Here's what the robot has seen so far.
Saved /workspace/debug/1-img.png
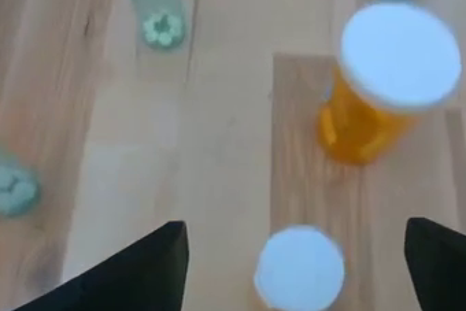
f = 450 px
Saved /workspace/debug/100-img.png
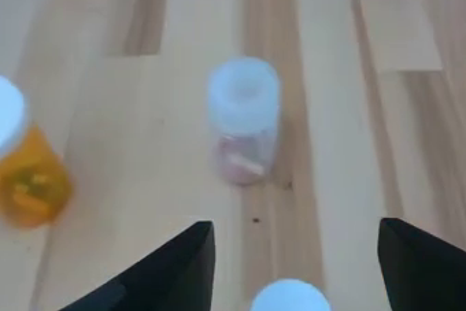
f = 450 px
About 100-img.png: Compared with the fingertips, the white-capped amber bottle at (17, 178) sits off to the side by 0.11m left.
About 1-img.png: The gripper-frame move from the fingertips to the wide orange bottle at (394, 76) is 0.04m right, 0.03m up and 0.06m forward.
